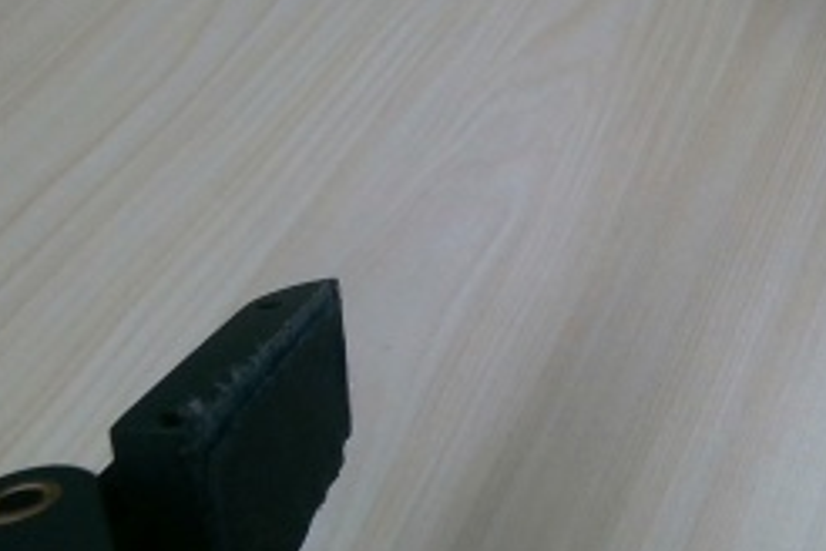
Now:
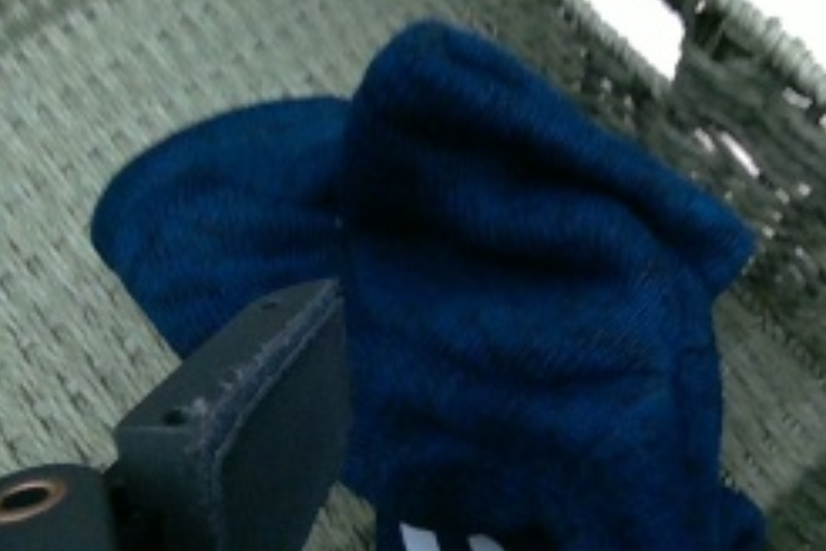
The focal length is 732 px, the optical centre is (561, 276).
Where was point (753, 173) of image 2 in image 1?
out of view
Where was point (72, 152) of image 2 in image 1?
out of view
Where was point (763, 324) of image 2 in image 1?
out of view
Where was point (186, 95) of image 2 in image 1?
out of view
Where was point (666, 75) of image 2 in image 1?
out of view
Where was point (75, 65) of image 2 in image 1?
out of view
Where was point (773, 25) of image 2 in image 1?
out of view
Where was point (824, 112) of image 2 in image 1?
out of view
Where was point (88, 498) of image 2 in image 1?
on the gripper
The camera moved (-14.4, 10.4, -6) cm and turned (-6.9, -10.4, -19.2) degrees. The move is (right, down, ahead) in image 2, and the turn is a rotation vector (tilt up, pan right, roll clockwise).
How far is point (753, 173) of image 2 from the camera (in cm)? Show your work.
Same point in image 1: out of view, so can't triangulate
Estimated depth ≈ 18.2 cm
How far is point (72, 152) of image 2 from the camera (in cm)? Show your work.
Same point in image 1: out of view, so can't triangulate
Estimated depth ≈ 25.8 cm
